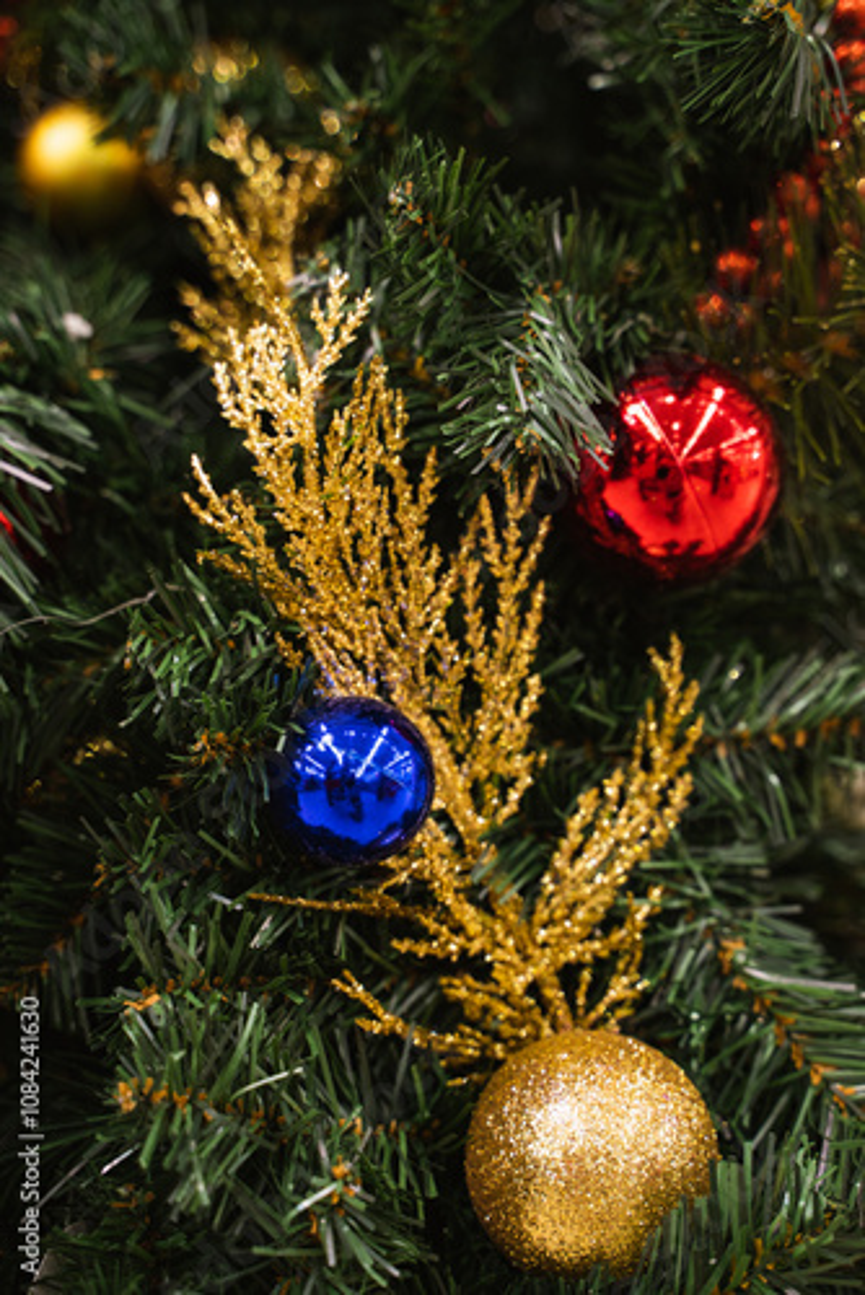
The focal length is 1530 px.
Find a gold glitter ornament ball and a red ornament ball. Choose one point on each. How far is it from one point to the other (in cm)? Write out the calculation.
Gold glitter ornament ball: pixel (586, 1151), depth ≈ 45.5 cm
Red ornament ball: pixel (682, 472), depth ≈ 49.9 cm
Difference in the image plane ≈ 21.0 cm
Depth difference = 49.9 - 45.5 = 4.4 cm
Straight-line distance = sqrt(difference in the image plane^2 + depth difference^2) = sqrt(21.0^2 + 4.4^2) = 21.5 cm
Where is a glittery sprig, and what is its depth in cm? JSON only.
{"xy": [438, 685], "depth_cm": 50.0}
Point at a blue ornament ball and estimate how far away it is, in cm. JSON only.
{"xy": [353, 783], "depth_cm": 46.7}
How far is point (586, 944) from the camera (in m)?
0.505
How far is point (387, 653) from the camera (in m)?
0.495
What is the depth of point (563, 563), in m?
0.551
